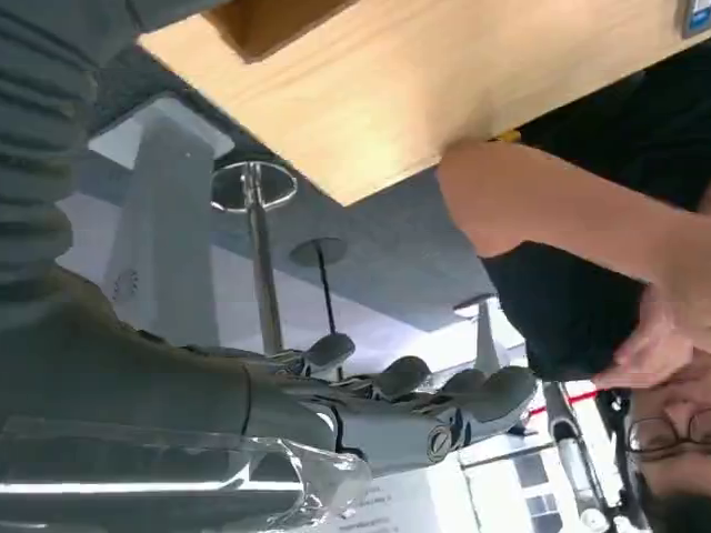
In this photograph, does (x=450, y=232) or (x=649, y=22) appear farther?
(x=450, y=232)

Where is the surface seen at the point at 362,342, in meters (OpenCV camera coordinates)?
(0.071, 0.658, 4.164)

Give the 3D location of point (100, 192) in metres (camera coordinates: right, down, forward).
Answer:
(-0.873, -0.254, 1.719)

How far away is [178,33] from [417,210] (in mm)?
1922

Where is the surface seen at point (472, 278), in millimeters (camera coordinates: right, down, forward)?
(813, 81, 3270)

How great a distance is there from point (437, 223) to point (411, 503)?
385.3cm

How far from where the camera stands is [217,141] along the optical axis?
1.543 m

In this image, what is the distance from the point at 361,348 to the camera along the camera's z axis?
4.320 meters

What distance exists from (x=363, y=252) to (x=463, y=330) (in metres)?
2.361

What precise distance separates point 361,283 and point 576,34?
2.535 m

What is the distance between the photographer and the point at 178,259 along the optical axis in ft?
4.259

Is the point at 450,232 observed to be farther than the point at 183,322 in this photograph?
Yes

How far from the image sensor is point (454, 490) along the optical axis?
5580 millimetres

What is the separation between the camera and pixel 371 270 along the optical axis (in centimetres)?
279.7

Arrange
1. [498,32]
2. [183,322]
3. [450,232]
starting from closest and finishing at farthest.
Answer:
1. [498,32]
2. [183,322]
3. [450,232]

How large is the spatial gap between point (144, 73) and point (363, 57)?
1.093m

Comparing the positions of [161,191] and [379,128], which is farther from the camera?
[161,191]

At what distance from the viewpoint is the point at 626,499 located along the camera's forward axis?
1493mm

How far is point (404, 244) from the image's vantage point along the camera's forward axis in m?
2.576

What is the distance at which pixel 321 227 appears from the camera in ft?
7.296

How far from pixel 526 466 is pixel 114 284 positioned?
17.247ft

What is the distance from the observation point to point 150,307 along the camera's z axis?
1.185m

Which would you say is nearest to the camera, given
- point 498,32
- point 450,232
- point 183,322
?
point 498,32
